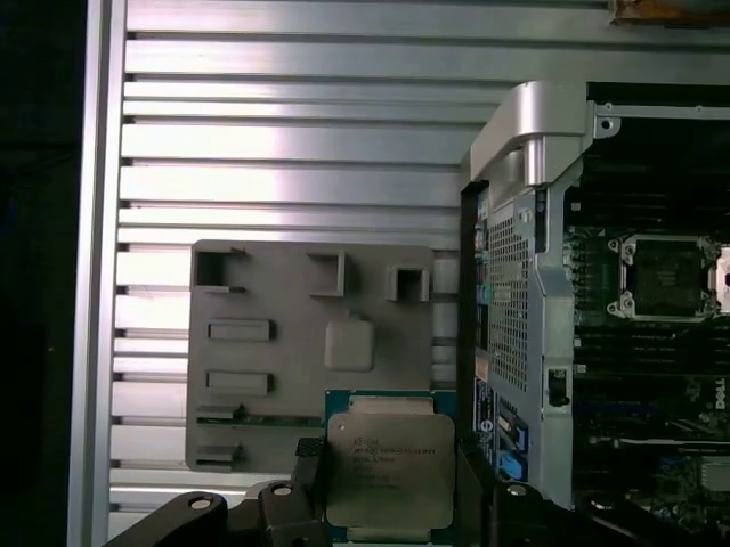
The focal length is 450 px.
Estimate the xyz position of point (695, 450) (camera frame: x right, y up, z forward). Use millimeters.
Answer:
(238, -123, 320)

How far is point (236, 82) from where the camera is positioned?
421 millimetres

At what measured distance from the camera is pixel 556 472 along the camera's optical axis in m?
0.240

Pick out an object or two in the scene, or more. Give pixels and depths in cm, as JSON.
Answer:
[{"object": "plate", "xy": [309, 377], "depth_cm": 40.6}]

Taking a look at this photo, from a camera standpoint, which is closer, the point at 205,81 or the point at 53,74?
the point at 205,81

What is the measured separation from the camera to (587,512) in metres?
0.107

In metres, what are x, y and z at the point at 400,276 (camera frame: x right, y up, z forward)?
(0.033, 0.002, 0.391)

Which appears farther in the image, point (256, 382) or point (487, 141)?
point (256, 382)

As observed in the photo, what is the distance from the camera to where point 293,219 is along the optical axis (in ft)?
1.370

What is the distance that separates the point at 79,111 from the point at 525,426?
4.766 ft

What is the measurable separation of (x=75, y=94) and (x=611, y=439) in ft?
4.944

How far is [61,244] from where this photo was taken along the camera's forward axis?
126.7cm

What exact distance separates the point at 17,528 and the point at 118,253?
52.05 inches

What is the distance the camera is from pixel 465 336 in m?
0.398

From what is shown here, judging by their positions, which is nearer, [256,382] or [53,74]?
[256,382]

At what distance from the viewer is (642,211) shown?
39.2 centimetres

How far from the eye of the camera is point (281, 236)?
1.368 ft

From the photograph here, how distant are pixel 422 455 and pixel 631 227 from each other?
1.116 feet
